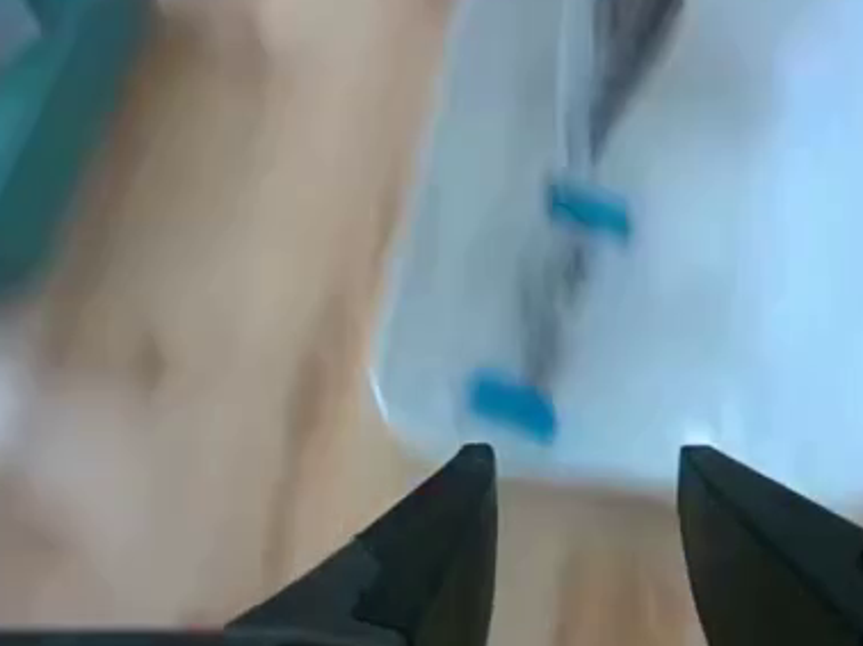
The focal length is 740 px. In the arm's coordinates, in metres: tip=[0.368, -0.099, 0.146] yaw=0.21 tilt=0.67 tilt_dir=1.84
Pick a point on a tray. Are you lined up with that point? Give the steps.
Tray: at (788, 272)
Going straight down, the gripper lands at: (575, 543)
Offset right in the picture ≈ 0.080 m
Offset up in the picture ≈ 0.093 m
Picture right, in the arm's axes = (cos(yaw), sin(yaw)) = (cos(0.21), sin(0.21)) = (0.978, 0.208)
Picture up, in the arm's axes = (-sin(yaw), cos(yaw)) = (-0.208, 0.978)
Move = offset right × picture right + offset up × picture up = 0.080 × (0.978, 0.208) + 0.093 × (-0.208, 0.978) = (0.059, 0.108) m
Target = tip + move = (0.368, -0.099) + (0.059, 0.108) = (0.427, 0.009) m
Length of the move = √(0.059² + 0.108²) = 0.123 m
Lined up (within 0.02 m)? 0.123 ≥ 0.02, so no
